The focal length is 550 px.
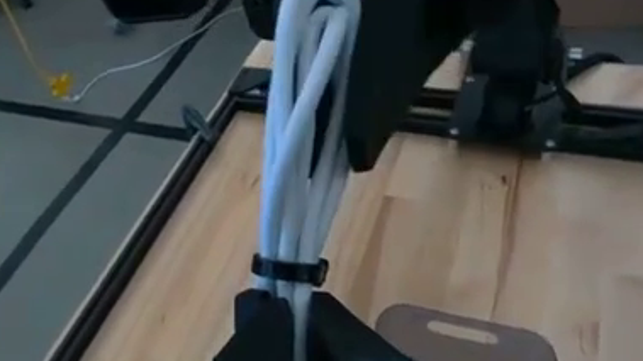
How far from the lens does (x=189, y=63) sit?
2694 mm

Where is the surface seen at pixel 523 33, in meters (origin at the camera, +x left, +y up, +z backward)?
(-0.210, 0.154, -0.625)

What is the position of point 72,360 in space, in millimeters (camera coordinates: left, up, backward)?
(266, -191, -544)

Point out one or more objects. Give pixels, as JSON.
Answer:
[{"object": "black tie", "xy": [289, 273]}]

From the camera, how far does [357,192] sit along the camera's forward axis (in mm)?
700

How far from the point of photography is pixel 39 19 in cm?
319.4

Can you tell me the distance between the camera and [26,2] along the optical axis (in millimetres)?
3334

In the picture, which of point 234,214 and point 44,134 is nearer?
point 234,214

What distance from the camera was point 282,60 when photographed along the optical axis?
0.377 ft

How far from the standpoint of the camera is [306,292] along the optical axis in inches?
4.10

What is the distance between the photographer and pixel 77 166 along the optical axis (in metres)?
2.194

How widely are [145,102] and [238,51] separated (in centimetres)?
53.2

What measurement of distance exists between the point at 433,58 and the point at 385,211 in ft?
1.821

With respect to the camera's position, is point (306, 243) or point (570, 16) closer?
point (306, 243)

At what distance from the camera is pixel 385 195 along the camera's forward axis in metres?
0.692

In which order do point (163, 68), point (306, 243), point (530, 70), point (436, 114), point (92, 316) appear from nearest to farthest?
point (306, 243)
point (92, 316)
point (530, 70)
point (436, 114)
point (163, 68)

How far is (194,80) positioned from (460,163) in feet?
6.769

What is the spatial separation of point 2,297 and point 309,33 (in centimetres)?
200.2
